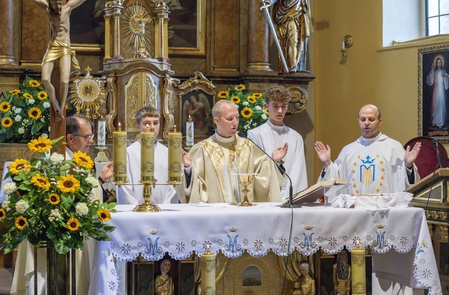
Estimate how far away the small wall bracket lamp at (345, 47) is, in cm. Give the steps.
Endpoints: (348, 34), (345, 58)
Actual size: about 38.1 cm
Size in the image = sqrt((348 - 345)^2 + (58 - 34)^2) = 24 px
Focal length: about 660 px
Distance = focal length * actual size / size in the image = 660 * 38.1 / 24 = 1047.8 cm
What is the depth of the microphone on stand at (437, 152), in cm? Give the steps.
Endpoints: (434, 139), (440, 168)
Actual size: about 23.8 cm
Size in the image = sqrt((440 - 434)^2 + (168 - 139)^2) = 30 px
Distance = focal length * actual size / size in the image = 660 * 23.8 / 30 = 523.6 cm
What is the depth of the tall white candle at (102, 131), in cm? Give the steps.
Endpoints: (101, 119), (101, 145)
Actual size: about 30.7 cm
Size in the image = 145 - 119 = 26 px
Distance = focal length * actual size / size in the image = 660 * 30.7 / 26 = 779.3 cm
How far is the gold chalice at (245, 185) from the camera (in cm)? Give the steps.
Endpoints: (245, 173), (245, 206)
Actual size: about 22.7 cm
Size in the image = 206 - 173 = 33 px
Distance = focal length * actual size / size in the image = 660 * 22.7 / 33 = 454.0 cm
